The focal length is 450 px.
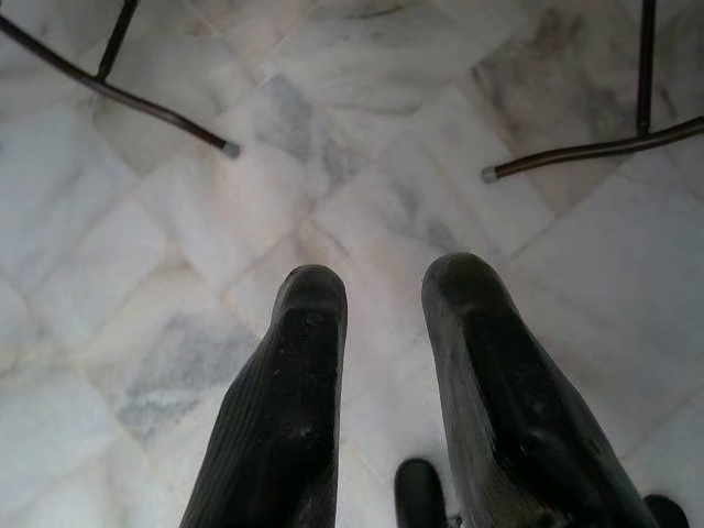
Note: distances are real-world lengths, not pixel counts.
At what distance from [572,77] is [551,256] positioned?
38.7 centimetres

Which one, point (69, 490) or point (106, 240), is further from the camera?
point (106, 240)

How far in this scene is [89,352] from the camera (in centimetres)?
74.7

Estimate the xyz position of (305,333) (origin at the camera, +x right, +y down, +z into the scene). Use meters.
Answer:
(-0.008, 0.011, 0.072)

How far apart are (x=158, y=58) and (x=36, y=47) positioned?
262 mm

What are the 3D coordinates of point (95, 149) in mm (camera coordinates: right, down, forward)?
(-507, -228, 859)

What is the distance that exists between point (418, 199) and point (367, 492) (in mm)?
468

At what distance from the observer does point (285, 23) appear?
893mm

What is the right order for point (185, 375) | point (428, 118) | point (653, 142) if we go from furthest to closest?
point (428, 118), point (185, 375), point (653, 142)

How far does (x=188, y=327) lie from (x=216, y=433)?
0.729m

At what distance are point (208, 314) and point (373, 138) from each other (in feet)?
1.389

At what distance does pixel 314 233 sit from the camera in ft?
2.494

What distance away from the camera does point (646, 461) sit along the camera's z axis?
2.085ft

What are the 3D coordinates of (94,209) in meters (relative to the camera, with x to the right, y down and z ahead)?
(-0.488, -0.105, 0.824)

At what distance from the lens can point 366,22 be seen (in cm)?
88.8

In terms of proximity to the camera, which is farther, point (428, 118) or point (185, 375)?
point (428, 118)

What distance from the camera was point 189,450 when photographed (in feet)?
2.274

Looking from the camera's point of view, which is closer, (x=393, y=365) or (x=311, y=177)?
(x=393, y=365)

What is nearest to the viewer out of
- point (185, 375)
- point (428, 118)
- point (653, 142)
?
point (653, 142)

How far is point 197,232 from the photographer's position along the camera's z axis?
0.782 m

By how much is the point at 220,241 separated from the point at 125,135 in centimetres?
30.9

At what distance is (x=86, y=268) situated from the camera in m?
0.791

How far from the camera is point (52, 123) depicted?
0.881 meters
